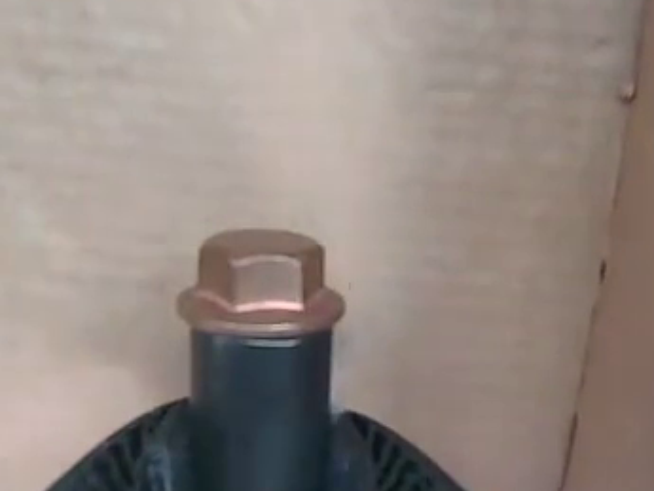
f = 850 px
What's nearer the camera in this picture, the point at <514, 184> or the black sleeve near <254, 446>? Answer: the black sleeve near <254, 446>
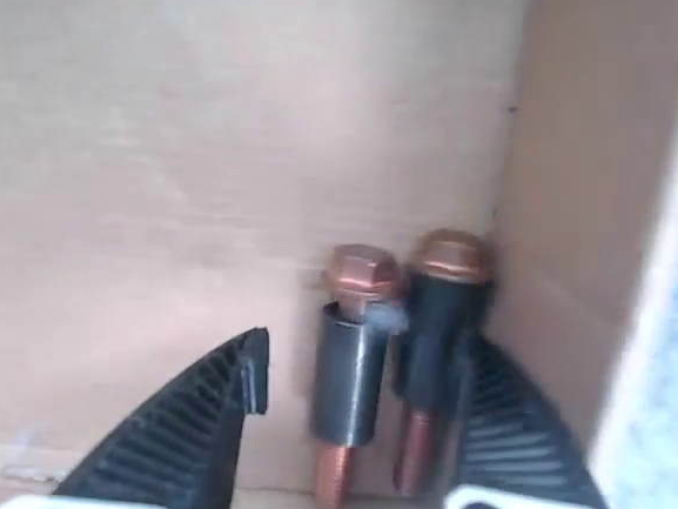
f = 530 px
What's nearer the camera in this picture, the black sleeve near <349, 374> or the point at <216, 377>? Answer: the point at <216, 377>
